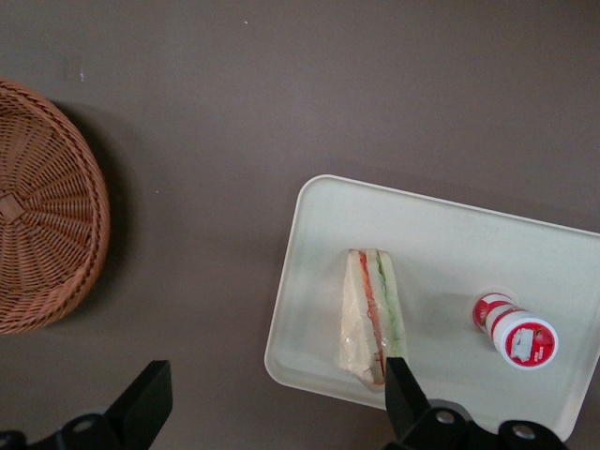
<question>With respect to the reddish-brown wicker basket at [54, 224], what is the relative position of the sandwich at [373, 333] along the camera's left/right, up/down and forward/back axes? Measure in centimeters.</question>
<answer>Right 37.2 cm; down 10.4 cm; back 10.4 cm.</answer>
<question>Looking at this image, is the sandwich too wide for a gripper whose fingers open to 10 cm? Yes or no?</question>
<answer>No.</answer>
